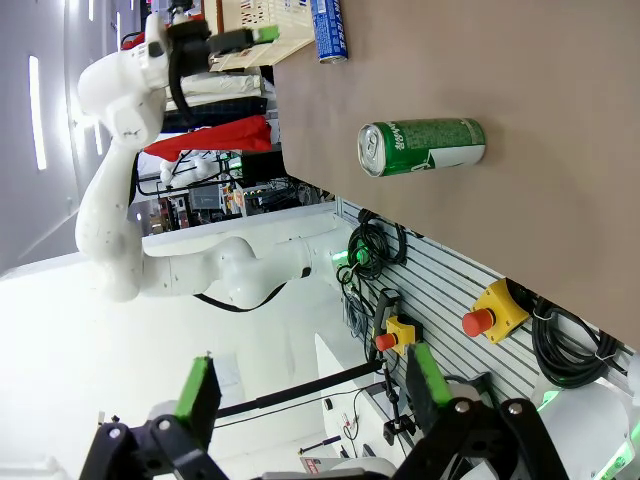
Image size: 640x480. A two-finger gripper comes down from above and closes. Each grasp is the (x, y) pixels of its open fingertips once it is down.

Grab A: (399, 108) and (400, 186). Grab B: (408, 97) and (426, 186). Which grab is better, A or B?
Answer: A

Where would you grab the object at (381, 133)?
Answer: [[392, 111], [401, 183]]

